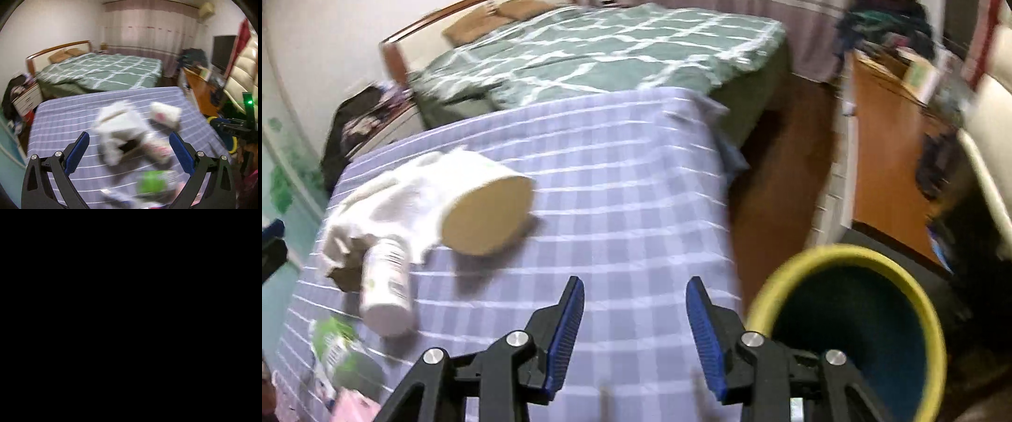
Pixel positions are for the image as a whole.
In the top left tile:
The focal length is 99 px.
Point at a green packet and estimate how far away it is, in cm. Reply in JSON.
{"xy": [153, 181], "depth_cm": 12.1}
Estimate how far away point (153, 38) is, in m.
2.32
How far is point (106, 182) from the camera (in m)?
0.15
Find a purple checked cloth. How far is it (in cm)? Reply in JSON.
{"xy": [64, 115], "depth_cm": 28.8}
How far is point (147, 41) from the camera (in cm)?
243.3
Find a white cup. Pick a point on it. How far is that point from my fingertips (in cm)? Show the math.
Where the fingertips would meet: pixel (127, 131), depth ≈ 13.1 cm
White cup: pixel (164, 114), depth ≈ 25.6 cm
Ahead = object depth - fingertip depth = 25.6 - 13.1 = 12.5 cm
Right of the fingertips ≈ 9.9 cm
Down from the fingertips ≈ -1.2 cm
Total distance = √(ahead² + right² + down²) = √(12.5² + 9.9² + (-1.2)²) = 16.0 cm
